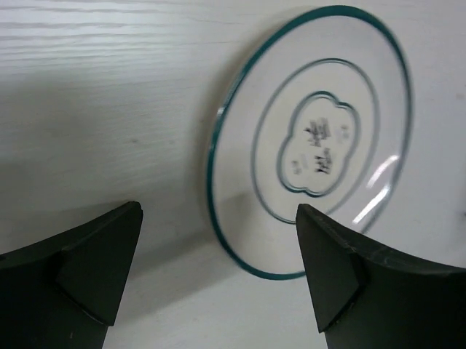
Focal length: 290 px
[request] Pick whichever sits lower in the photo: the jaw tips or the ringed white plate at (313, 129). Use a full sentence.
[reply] In the photo, the jaw tips appear lower than the ringed white plate at (313, 129).
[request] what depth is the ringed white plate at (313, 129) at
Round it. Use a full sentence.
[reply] The camera is separated from the ringed white plate by 20 centimetres.
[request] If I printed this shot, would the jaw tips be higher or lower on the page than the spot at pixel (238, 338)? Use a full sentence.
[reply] In the shot, the jaw tips appear higher than the spot at pixel (238, 338).
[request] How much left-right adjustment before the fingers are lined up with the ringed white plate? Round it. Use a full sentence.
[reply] The side-to-side move that centers the gripper on the ringed white plate is 6 centimetres right.
